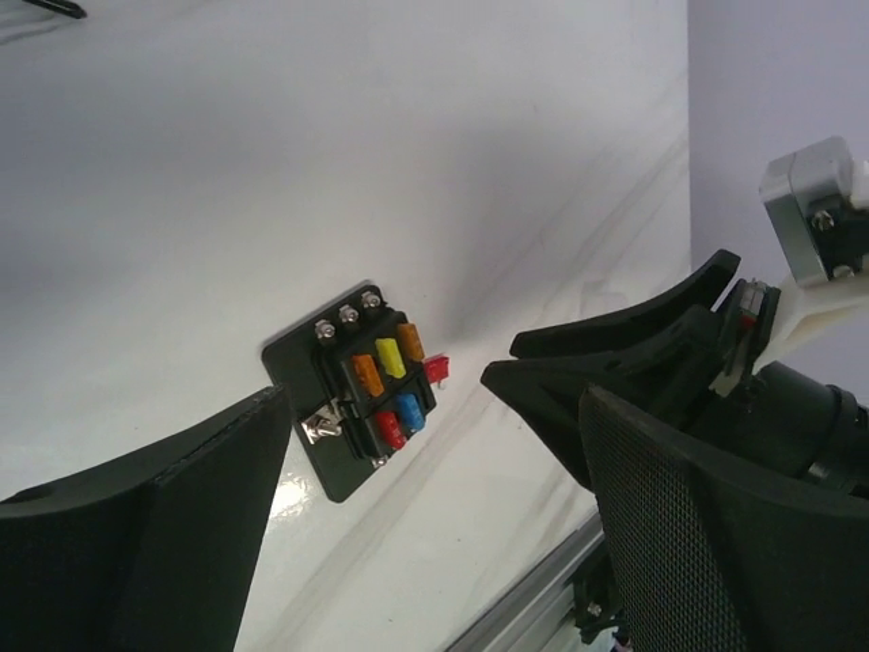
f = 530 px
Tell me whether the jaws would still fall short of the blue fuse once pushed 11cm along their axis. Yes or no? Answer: No.
